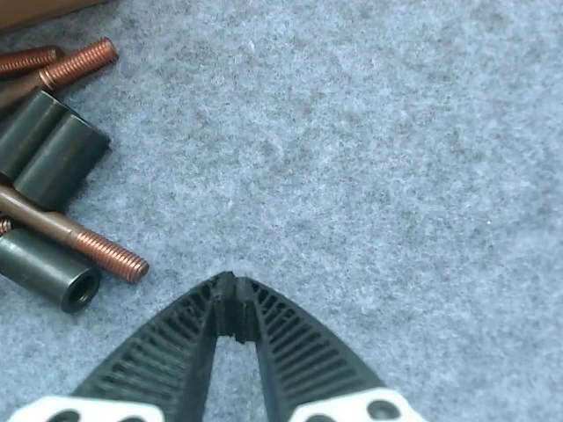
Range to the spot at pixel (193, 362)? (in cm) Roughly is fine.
9 centimeters
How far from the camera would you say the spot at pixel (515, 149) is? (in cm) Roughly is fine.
14 centimeters
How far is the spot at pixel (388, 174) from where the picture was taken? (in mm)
143 millimeters
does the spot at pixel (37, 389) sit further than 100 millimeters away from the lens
yes
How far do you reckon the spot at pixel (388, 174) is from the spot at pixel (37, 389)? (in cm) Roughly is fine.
15 centimeters
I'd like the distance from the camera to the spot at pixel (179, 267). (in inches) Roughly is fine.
6 inches
